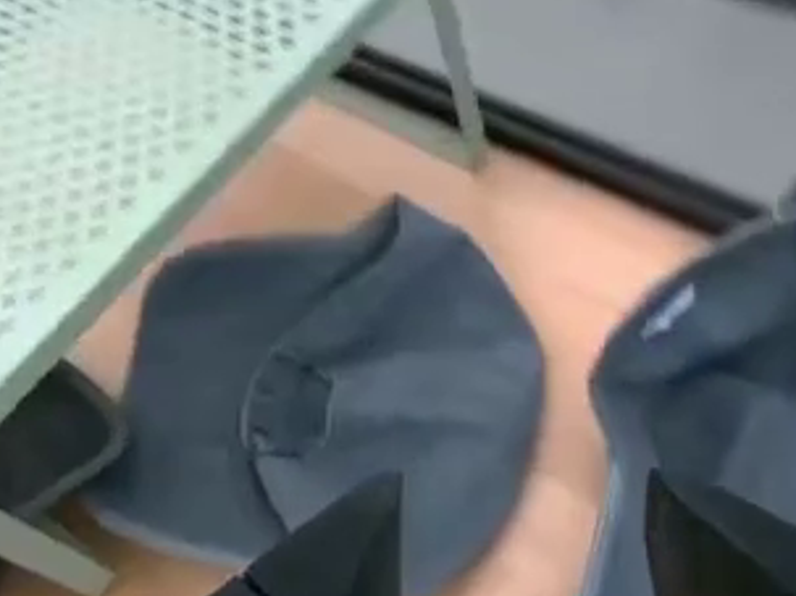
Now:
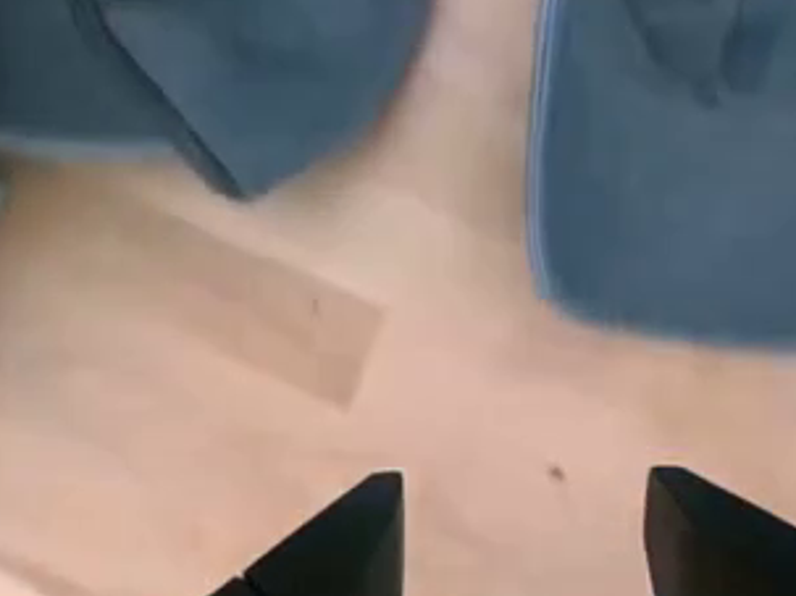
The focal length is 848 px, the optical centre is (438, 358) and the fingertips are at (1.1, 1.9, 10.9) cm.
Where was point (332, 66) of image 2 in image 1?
[424, 534]
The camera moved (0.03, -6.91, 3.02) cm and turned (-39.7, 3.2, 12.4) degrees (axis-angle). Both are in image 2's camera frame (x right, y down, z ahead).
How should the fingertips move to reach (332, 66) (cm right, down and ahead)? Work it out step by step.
Same point in image 1: (424, 534)
Lens distortion: small
With the camera's turn undone = (424, 534) rotated by (39.7, -3.2, -12.4) degrees = (342, -83)
Shift in y = -83 − 66 = -149 px
Pixels from centre = -83 − 358 = -441 px
Depth = (focal length × move down − pixels from centre × move ahead) / shift = (848 × (-6.91) − (-441) × 3.02) / (-149) = (-5859.68 − (-1331.82)) / (-149) = -4527.86 / (-149) = 30.4 cm
Right of the camera = (x − centre x) × depth / focal length = (332 − 438) × 30.4 / 848 = -3.8 cm
Down from the camera = (y − centre y) × depth / focal length = (66 − 358) × 30.4 / 848 = -10.5 cm
Offset = (right, down, depth) − fingertips = (-3.8, -10.5, 30.4) − (1.1, 1.9, 10.9) = (-4.9, -12.4, 19.5) cm
Would closing now pinch that exact spot? no
